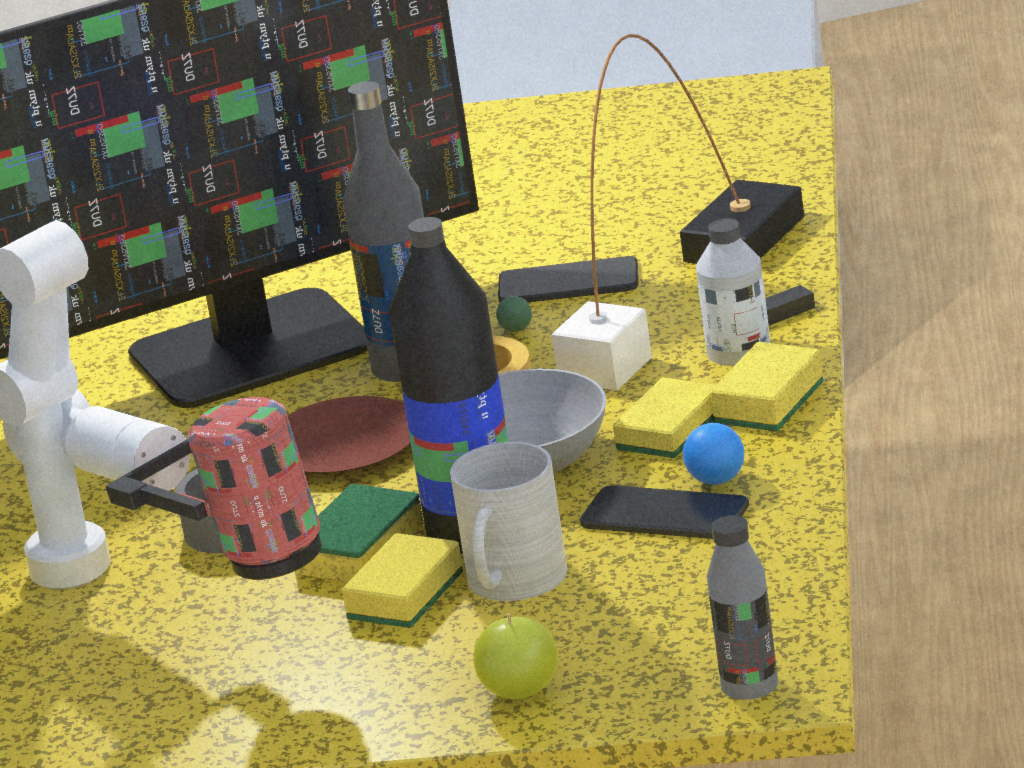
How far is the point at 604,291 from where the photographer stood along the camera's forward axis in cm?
412.2

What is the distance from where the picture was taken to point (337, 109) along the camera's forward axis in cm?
405.2

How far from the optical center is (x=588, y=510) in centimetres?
370.6

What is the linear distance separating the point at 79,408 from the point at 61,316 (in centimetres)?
14.3

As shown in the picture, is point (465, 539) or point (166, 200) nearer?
point (465, 539)

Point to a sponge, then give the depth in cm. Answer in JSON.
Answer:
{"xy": [767, 386], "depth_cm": 381.7}

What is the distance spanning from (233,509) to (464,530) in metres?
0.240

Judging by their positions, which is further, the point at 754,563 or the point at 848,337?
the point at 848,337

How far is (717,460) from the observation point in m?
3.700

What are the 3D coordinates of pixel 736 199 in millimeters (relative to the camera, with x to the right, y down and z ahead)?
(231, -190, 4170)

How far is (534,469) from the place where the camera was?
362.2 cm

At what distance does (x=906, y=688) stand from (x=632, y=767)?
134.0 cm

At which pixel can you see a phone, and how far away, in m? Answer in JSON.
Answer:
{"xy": [569, 279], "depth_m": 4.146}

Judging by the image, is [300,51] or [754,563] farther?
[300,51]

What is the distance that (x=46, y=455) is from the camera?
367.5cm

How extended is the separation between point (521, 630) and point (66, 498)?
512mm

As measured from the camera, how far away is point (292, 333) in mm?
4117

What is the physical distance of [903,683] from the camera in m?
4.675

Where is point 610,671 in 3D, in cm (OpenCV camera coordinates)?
(8.4, 24.6, 346.5)
